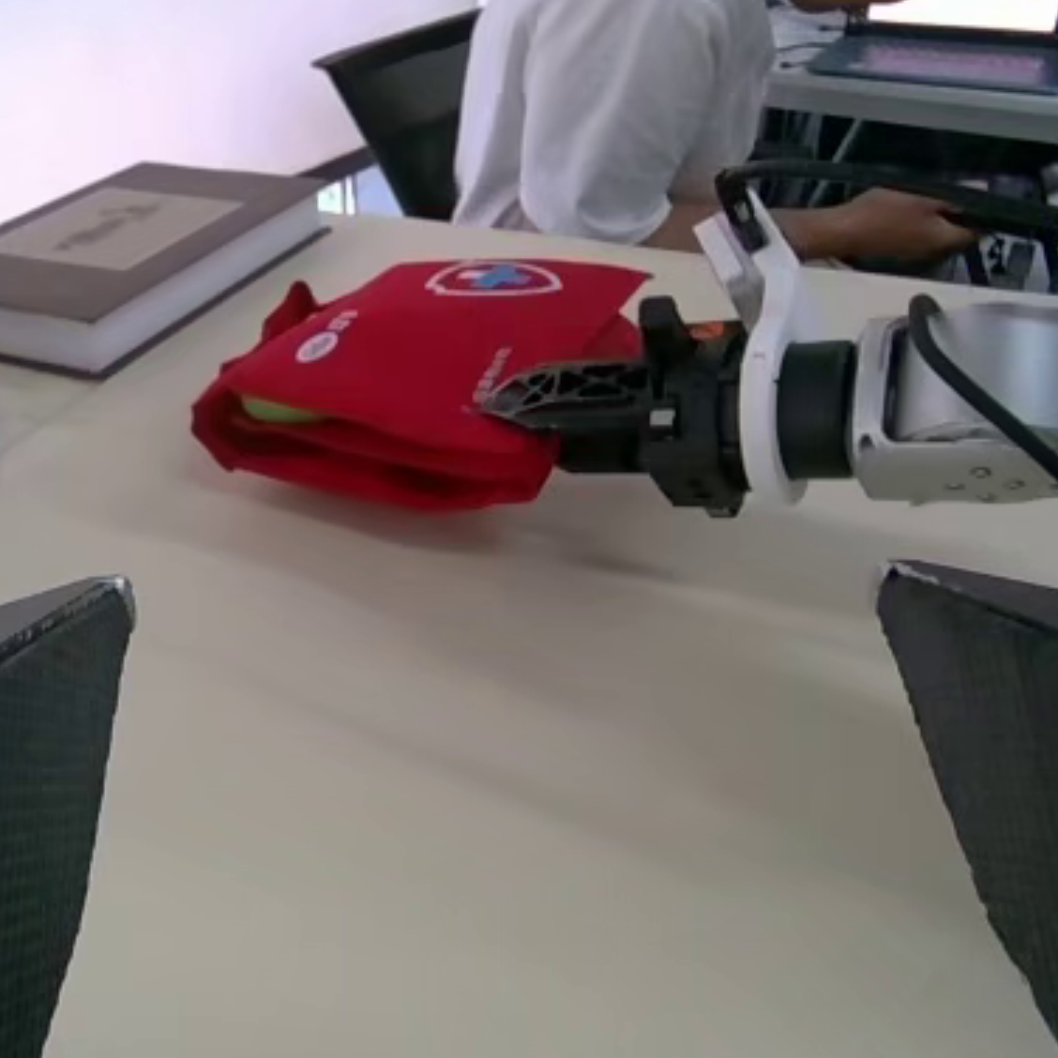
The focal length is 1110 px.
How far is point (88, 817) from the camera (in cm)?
9.1
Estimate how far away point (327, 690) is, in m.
0.366
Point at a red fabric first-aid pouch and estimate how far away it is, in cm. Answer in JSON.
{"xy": [361, 386], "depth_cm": 43.0}
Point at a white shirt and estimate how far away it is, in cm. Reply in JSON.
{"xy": [623, 54], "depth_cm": 83.0}
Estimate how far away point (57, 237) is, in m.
0.669
